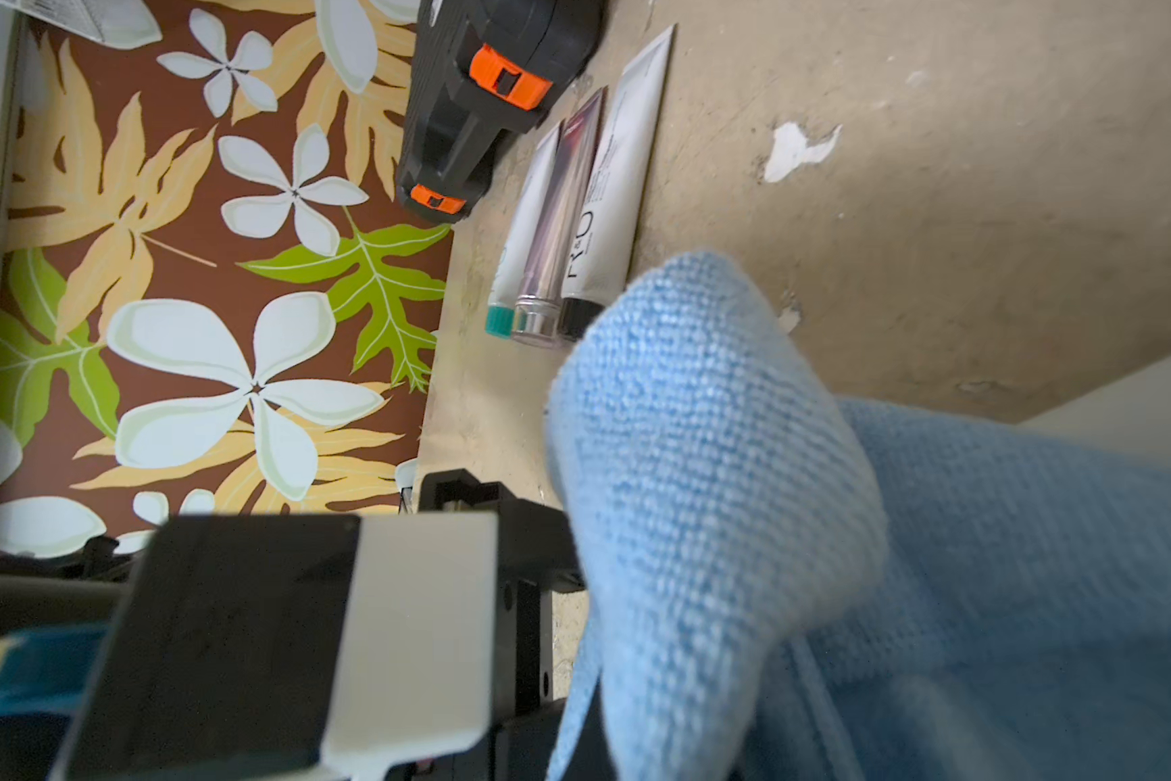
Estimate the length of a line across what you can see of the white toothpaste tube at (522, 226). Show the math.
Real size ≈ 15.7 cm
Edges: (495, 335), (545, 136)
Size in pixels = √((545 - 495)² + (335 - 136)²) = 205 px
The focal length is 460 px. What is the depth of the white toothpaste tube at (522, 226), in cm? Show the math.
Depth = focal length × real size / size in pixels = 460 × 15.7 / 205 = 35.2 cm
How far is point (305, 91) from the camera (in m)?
0.552
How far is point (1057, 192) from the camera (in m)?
0.105
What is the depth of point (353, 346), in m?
0.626
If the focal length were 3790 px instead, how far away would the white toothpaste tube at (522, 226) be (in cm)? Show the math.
Depth = focal length × real size / size in pixels = 3790 × 15.7 / 205 = 290.3 cm
